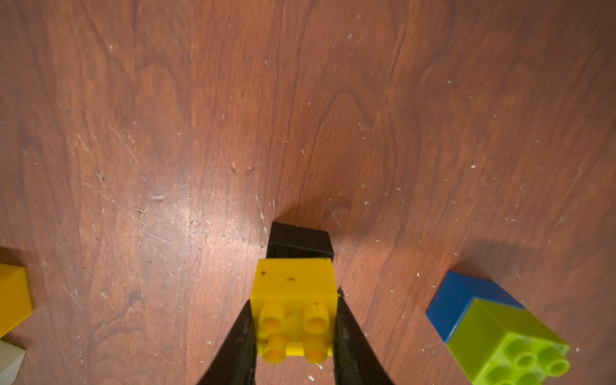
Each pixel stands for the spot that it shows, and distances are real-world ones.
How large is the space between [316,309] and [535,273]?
5.62 inches

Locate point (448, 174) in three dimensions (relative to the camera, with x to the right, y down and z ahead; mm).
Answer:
(75, -8, 109)

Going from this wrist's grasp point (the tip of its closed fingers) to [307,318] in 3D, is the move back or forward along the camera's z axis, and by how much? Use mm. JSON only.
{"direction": "back", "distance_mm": 17}

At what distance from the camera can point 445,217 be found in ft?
0.38

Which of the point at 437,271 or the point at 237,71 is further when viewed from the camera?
the point at 437,271

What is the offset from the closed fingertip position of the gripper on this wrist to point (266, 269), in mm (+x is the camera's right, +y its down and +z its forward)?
(-15, -20, -6)

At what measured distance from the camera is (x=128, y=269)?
0.12m

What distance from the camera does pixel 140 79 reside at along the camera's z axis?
0.09 metres

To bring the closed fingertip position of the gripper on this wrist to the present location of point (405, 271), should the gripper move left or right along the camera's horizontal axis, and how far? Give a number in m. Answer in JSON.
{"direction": "right", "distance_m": 0.060}

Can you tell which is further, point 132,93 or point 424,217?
point 424,217

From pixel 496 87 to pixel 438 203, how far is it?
55 millimetres

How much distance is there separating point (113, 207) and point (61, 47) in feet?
0.22

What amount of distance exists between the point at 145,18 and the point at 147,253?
105 mm

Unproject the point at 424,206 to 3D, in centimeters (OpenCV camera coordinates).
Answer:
(6.5, 0.8, 11.4)

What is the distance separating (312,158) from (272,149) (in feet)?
0.06

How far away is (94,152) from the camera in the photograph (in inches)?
4.03

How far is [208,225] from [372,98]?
0.10 m

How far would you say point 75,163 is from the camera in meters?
0.10

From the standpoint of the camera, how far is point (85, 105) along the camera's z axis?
96 millimetres

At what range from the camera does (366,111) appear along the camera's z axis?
0.326ft

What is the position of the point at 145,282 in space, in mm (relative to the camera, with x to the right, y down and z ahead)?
(-90, 49, 125)

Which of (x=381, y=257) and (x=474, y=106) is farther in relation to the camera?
(x=381, y=257)

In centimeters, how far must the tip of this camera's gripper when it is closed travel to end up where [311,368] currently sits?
8.2

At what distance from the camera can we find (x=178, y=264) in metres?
0.12

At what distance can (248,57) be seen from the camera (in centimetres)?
9.2
